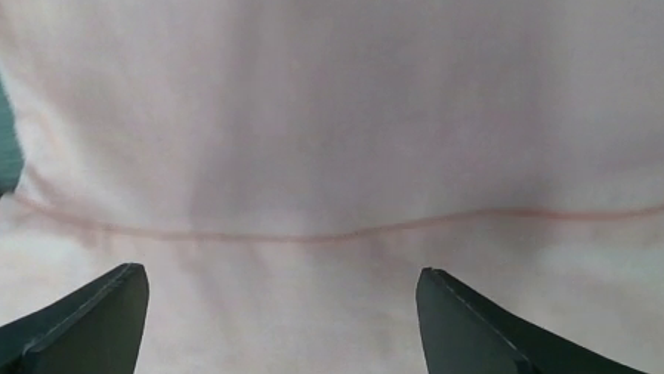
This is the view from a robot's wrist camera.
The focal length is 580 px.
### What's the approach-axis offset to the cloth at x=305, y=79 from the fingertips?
5 cm

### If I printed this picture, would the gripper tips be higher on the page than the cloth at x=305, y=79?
no

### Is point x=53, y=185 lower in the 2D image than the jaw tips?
no

